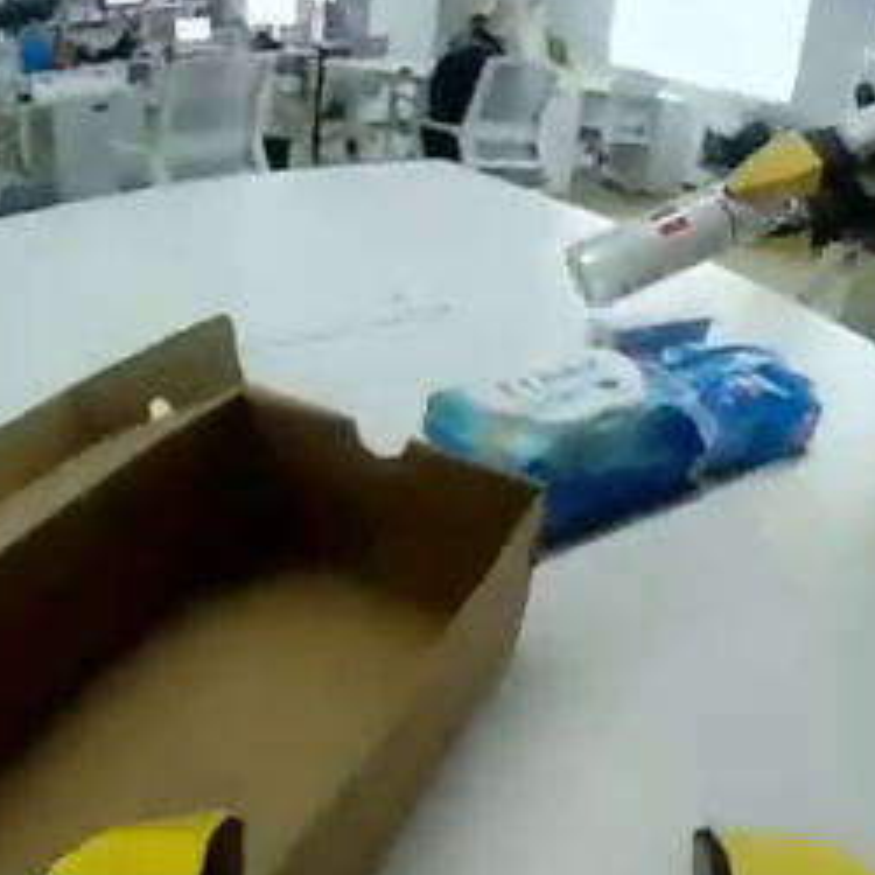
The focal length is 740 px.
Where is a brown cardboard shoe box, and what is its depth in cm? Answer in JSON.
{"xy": [162, 600], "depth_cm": 32.6}
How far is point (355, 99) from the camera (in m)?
3.905
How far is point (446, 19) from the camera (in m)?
5.111
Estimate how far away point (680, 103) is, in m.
4.231
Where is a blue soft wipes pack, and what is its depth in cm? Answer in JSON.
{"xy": [621, 432], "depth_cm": 40.3}
